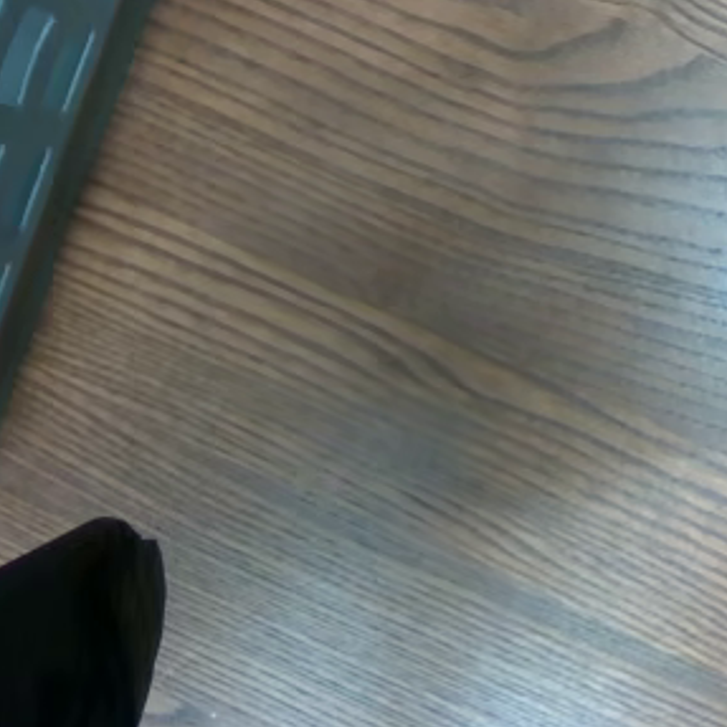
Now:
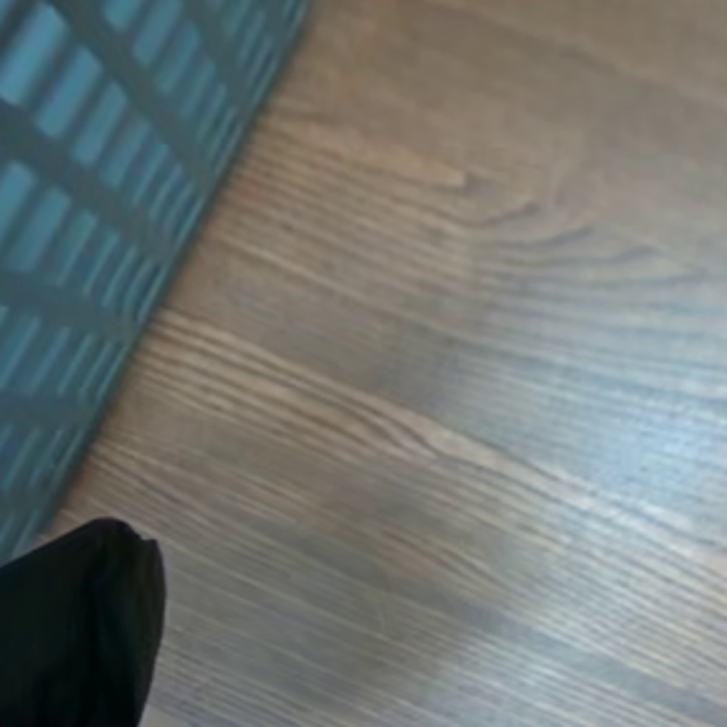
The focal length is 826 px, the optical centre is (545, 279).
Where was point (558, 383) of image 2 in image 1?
[648, 300]
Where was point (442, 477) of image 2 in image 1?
[480, 426]
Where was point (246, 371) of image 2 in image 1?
[210, 274]
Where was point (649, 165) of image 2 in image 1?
out of view
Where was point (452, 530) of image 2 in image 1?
[494, 495]
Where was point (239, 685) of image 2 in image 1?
[233, 663]
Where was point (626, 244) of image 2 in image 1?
out of view
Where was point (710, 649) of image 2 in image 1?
out of view
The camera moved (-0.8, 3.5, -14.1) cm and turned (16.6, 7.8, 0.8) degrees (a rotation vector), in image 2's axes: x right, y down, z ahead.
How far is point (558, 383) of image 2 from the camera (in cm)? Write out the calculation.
Same point in image 1: (648, 300)
Lens distortion: small
Corrected for the turn = (648, 300) rotated by (-16.6, -7.8, -0.8) degrees = (539, 547)
Disparity in y = 547 - 383 = 164 px
Pixels from centre = 547 - 279 = 268 px
Depth = (focal length * move down - pixels from centre * move ahead) / disparity = (826 * 3.5 - 268 * (-14.1)) / 164 = (2891 - (-3778.8)) / 164 = 6669.8 / 164 = 40.7 cm
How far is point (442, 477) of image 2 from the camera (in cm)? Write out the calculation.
Same point in image 1: (480, 426)
Lens distortion: small
Corrected for the turn = (480, 426) rotated by (-16.6, -7.8, -0.8) degrees = (355, 703)
Disparity in y = 703 - 477 = 226 px
Pixels from centre = 703 - 279 = 424 px
Depth = (focal length * move down - pixels from centre * move ahead) / disparity = (826 * 3.5 - 424 * (-14.1)) / 226 = (2891 - (-5978.4)) / 226 = 8869.4 / 226 = 39.2 cm
